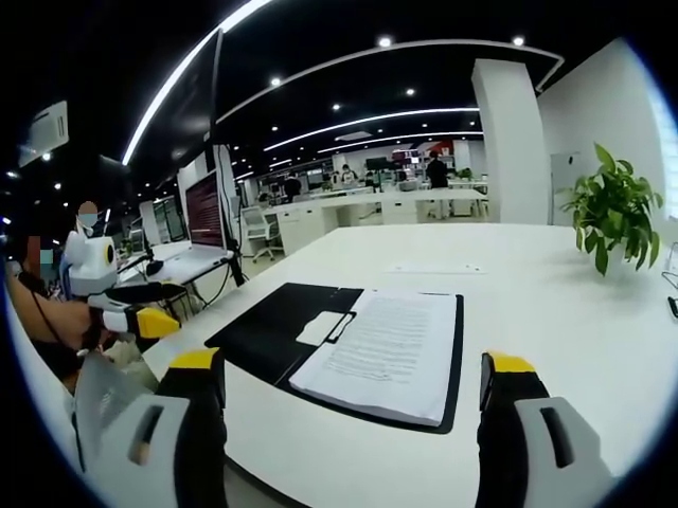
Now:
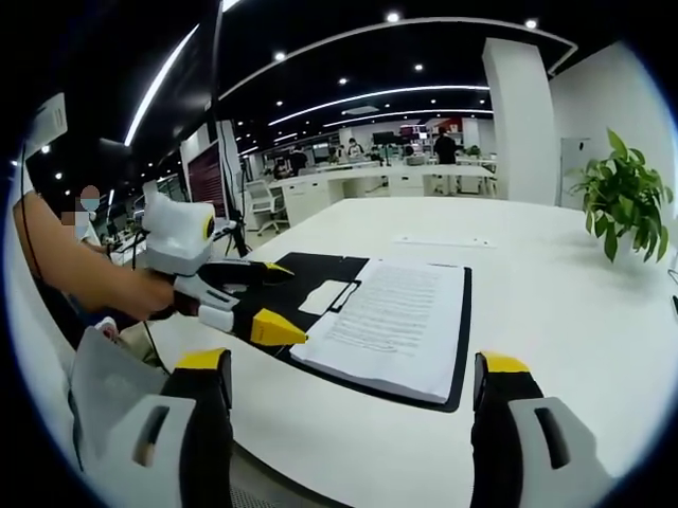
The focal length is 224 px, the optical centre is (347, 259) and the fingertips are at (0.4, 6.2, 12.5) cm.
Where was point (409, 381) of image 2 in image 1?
[404, 407]
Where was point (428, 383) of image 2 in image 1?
[422, 408]
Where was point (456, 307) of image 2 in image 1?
[448, 335]
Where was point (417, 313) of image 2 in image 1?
[411, 342]
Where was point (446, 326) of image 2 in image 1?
[439, 354]
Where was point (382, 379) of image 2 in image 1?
[378, 406]
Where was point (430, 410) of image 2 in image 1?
[425, 432]
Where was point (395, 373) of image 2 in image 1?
[391, 399]
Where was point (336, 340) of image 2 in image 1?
[333, 370]
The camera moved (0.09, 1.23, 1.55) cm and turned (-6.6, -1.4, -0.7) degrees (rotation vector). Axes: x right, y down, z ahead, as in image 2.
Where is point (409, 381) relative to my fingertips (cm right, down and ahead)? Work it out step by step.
Match in image 1: (404, 407)
Lens distortion: too large to triangulate
Depth ≈ 22.0 cm
Right of the camera ≈ 7.0 cm
Down from the camera ≈ 13.8 cm
Offset = (right, down, depth) − fingertips = (7.0, 13.8, 22.0) − (0.4, 6.2, 12.5) = (6.6, 7.6, 9.5) cm
Would the fingertips close on that exact spot? no
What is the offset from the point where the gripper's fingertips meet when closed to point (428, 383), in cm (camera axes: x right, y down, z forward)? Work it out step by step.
Match in image 1: (422, 408)
Lens distortion: too large to triangulate
Depth ≈ 21.1 cm
Right of the camera ≈ 9.0 cm
Down from the camera ≈ 13.9 cm
Offset = (right, down, depth) − fingertips = (9.0, 13.9, 21.1) − (0.4, 6.2, 12.5) = (8.6, 7.7, 8.6) cm
Would the fingertips close on that exact spot? no
